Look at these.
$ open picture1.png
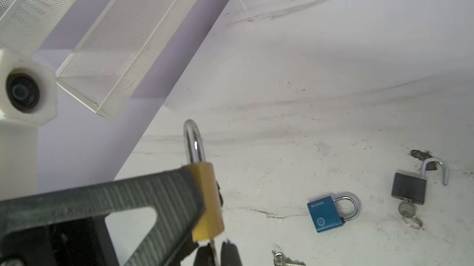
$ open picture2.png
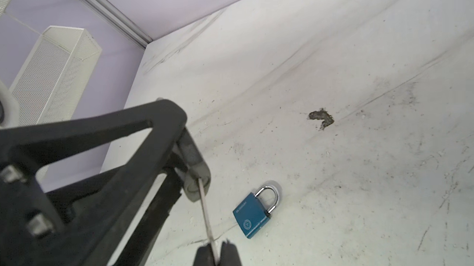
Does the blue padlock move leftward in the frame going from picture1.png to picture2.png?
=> Yes.
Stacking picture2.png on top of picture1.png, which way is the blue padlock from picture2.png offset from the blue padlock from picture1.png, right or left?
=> Left.
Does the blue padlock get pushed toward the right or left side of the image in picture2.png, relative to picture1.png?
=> Left.
